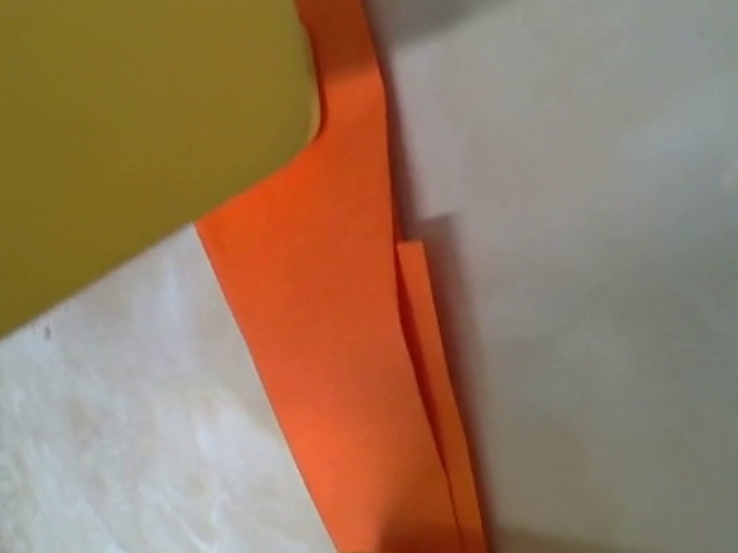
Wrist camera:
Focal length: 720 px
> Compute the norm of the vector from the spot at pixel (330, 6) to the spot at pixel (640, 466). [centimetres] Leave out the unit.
5.9
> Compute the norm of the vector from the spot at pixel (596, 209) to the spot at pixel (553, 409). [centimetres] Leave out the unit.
2.1
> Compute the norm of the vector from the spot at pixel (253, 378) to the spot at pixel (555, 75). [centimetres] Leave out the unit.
6.7
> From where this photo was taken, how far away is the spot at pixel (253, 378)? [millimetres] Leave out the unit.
113
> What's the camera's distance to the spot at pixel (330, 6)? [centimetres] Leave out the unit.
8.4
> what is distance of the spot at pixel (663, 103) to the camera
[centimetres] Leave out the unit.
6.1
